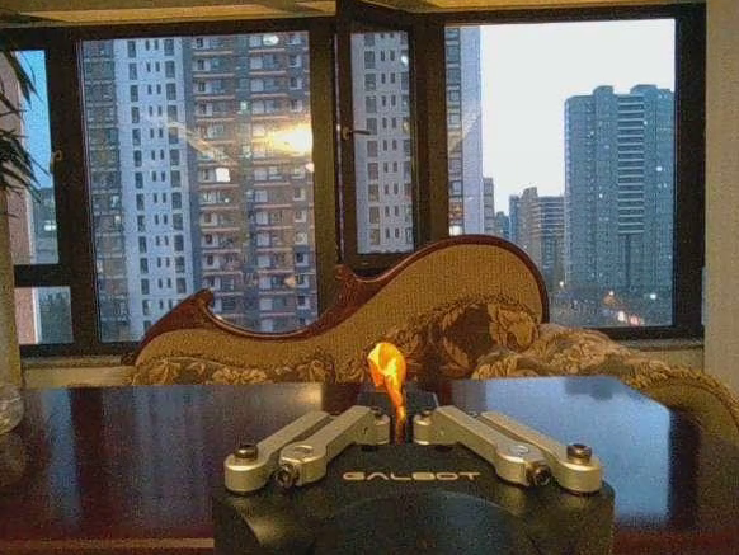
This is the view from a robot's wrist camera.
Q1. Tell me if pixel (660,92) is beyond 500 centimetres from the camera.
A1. no

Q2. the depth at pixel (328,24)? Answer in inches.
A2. That's 95.0 inches.

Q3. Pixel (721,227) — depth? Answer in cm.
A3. 183.8 centimetres or so.

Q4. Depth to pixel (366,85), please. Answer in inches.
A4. That's 94.5 inches.

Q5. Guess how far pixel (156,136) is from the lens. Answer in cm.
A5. Depth: 243.9 centimetres.

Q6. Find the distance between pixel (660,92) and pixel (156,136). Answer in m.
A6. I'd say 2.524 metres.

